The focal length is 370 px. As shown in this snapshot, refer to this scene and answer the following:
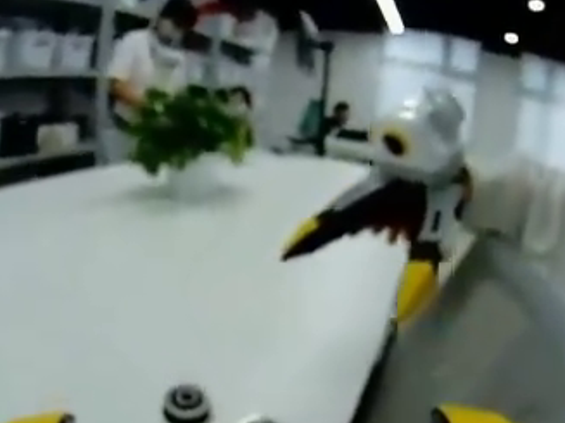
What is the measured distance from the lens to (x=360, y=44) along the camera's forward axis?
4.686 meters

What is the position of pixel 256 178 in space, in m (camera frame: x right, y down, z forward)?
(-0.093, -0.120, 1.338)

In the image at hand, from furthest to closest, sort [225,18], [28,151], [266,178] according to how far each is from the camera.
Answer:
[225,18]
[28,151]
[266,178]

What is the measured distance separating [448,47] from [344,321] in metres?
4.979

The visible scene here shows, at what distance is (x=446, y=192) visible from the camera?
0.986ft

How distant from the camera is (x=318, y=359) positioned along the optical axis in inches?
15.49

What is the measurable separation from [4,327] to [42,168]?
103.14 inches

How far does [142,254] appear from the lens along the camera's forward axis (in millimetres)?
611

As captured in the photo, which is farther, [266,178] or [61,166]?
[61,166]

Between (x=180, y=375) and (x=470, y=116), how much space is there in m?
4.939

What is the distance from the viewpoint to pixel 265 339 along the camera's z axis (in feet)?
1.379

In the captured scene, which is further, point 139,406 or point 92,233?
point 92,233

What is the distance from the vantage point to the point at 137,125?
89.9 centimetres

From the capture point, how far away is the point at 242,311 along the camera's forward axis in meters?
0.475

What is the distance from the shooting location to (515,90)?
13.115 ft

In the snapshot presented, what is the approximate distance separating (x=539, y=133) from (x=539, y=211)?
4.955 m

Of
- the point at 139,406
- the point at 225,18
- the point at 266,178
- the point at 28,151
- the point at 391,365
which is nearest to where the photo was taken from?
the point at 139,406

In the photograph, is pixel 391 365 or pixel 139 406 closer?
pixel 139 406

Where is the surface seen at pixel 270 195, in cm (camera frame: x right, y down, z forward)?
(-3.6, -4.7, 111.2)

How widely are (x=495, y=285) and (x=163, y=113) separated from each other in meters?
0.856

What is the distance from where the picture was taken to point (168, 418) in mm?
272

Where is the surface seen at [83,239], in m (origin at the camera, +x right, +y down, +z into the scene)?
(-0.388, 0.049, 0.643)

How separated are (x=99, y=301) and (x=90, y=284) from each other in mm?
53
